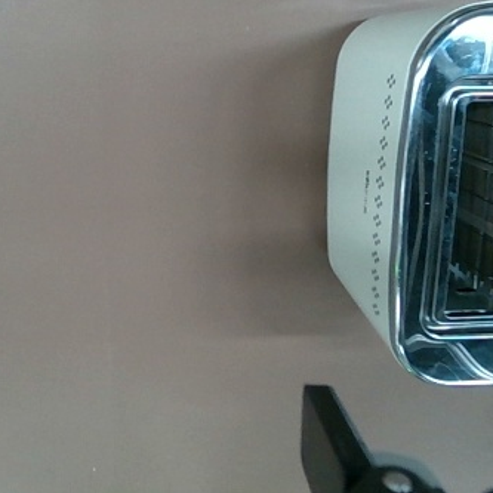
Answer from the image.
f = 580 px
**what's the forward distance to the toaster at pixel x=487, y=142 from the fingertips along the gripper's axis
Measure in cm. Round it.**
Approx. 20 cm.

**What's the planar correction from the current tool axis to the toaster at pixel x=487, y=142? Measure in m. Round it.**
0.21 m right, then 0.07 m up.

